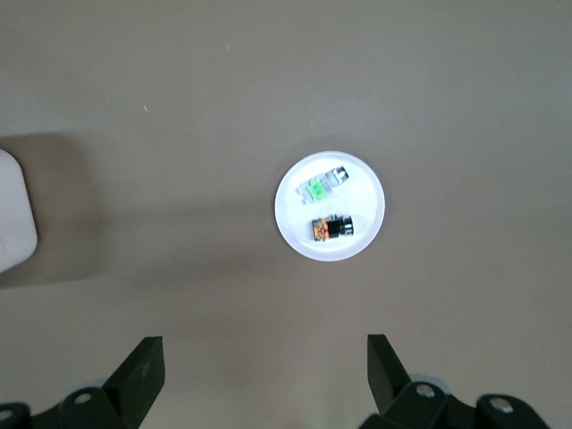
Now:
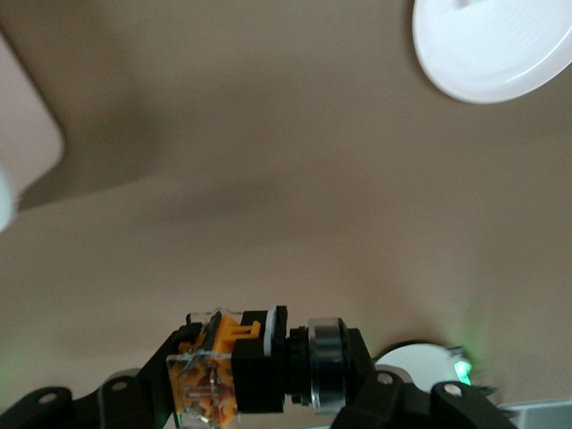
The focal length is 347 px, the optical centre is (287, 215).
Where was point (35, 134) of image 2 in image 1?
[19, 238]
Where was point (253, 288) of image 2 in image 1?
hidden
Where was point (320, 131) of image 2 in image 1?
[217, 264]
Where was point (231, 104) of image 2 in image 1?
[160, 238]
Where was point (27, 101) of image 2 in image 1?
[23, 217]
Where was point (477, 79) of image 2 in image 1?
[317, 246]
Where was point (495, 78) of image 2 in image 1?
[328, 246]
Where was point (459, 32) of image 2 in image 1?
[305, 217]
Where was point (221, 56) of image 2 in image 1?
[158, 209]
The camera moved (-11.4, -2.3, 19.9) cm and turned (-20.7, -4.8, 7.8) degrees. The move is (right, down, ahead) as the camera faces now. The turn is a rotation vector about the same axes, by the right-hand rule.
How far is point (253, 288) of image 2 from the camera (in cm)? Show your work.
Same point in image 1: hidden, so can't triangulate
Estimated depth ≈ 54.0 cm
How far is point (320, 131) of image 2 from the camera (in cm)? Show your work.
Same point in image 1: (217, 264)
Lens distortion: small
Corrected for the turn = (217, 264) rotated by (20.7, 4.8, -7.8) degrees = (245, 145)
Parallax in x = 245 - 320 = -75 px
Pixels from centre = 245 - 287 = -42 px
Depth = (focal length * move right - pixels from centre * move ahead) / parallax = (347 * (-11.4) - (-42) * 19.9) / (-75) = (-3955.8 - (-835.8)) / (-75) = -3120 / (-75) = 41.6 cm
